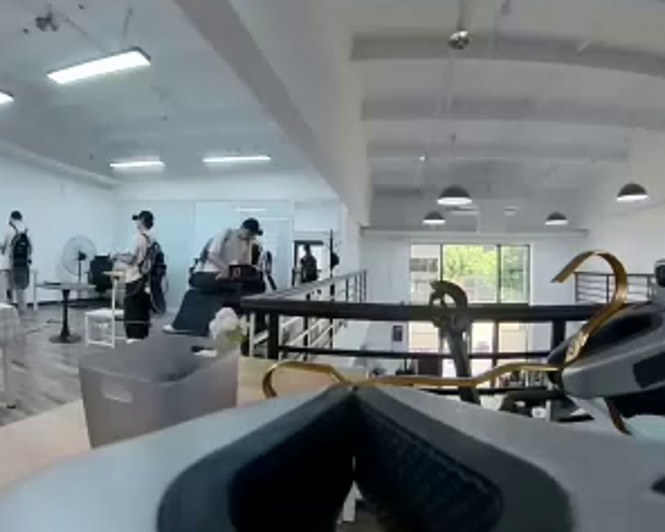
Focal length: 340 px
(1) From where this photo was taken, how far away is the spot at column 198, row 317? No need to be exact. Don't use digits.
Solution: Two hundred seventy-two centimetres.
(2) From where this photo was taken, how far away is the spot at column 524, row 263? No need to be exact. Don't use digits.
Solution: Five hundred seventy-three centimetres.
(3) From where this photo was taken, how far away is the spot at column 95, row 400? No need to be exact. Don't use digits.
Solution: Fifty-nine centimetres.
(4) From where this photo was taken, how far away is the spot at column 540, row 200? No need to be exact. Don't use digits.
Solution: Five hundred eighty-five centimetres.
(5) From where this photo was taken, how far away is the spot at column 466, row 5? No need to be exact. Don't use digits.
Solution: Two hundred two centimetres.
(6) From where this photo was taken, how far away is the spot at column 221, row 122? No need to be exact. Don't use digits.
Solution: Five hundred forty-six centimetres.
(7) what's the real distance the spot at column 540, row 200 to the spot at column 511, row 68
No need to be exact. Don't use digits.
Solution: Three hundred eight centimetres.
(8) Give the depth of the spot at column 511, row 68 relative to the camera. No need to be exact. Don't use digits.
Solution: Three hundred sixty-six centimetres.
